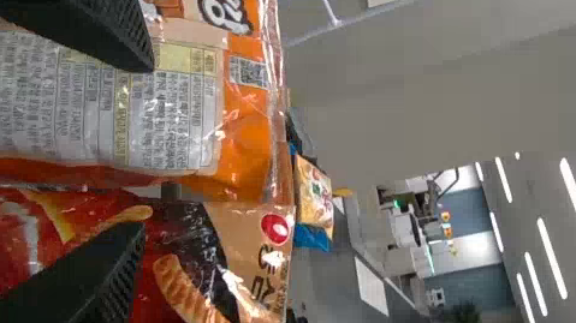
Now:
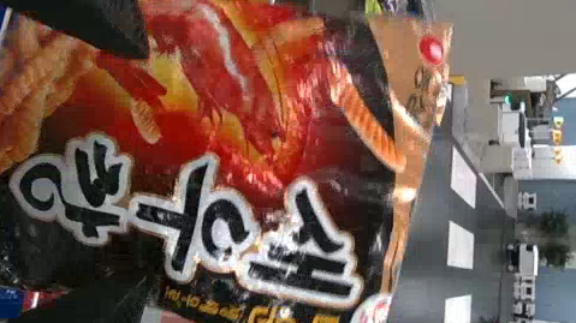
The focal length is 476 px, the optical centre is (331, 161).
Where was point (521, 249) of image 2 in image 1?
out of view
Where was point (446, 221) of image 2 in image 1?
out of view
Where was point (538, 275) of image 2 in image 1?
out of view
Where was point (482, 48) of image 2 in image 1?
[359, 159]
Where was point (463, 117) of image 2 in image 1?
[358, 227]
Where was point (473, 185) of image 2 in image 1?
[382, 292]
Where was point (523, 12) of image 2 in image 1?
[388, 122]
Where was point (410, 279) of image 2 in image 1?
out of view
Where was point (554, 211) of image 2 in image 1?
[463, 303]
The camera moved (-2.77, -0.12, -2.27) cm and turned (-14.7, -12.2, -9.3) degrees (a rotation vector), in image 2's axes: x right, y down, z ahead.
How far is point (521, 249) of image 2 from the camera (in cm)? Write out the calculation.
Same point in image 1: out of view, so can't triangulate
Estimated depth ≈ 984.6 cm
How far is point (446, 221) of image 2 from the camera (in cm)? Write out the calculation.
Same point in image 1: out of view, so can't triangulate
Estimated depth ≈ 553.4 cm
